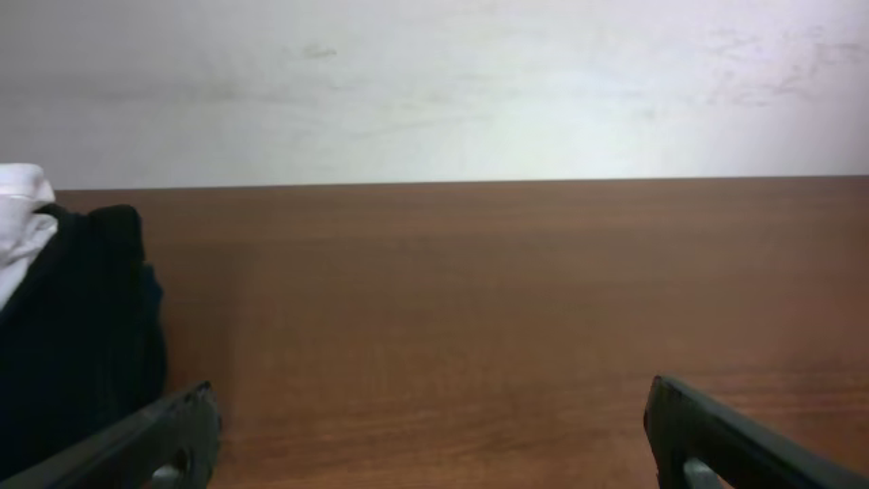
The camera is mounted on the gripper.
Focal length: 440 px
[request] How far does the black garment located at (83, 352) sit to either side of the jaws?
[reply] 197 mm left
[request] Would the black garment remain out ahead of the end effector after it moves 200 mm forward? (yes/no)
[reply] No
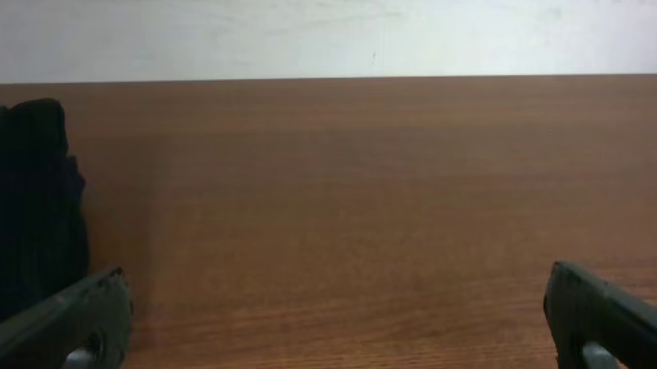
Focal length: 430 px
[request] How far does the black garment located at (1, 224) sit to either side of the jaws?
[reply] 205 mm left
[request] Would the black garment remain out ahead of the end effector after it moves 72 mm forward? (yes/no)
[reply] Yes
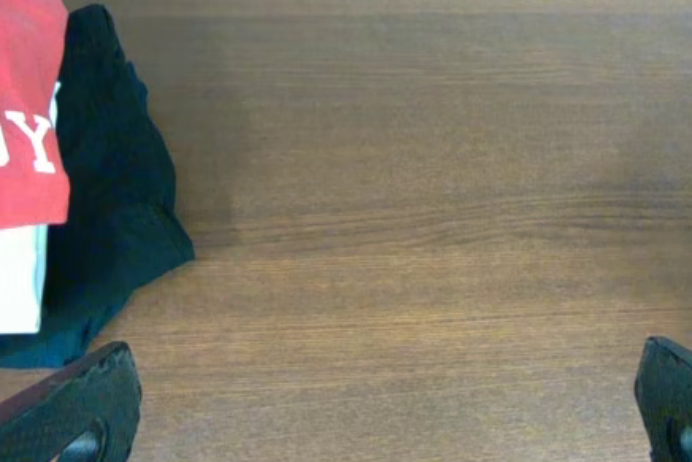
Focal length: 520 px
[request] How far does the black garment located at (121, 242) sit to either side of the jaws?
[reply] 178 mm left
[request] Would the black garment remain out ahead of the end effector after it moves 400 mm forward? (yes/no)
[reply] No
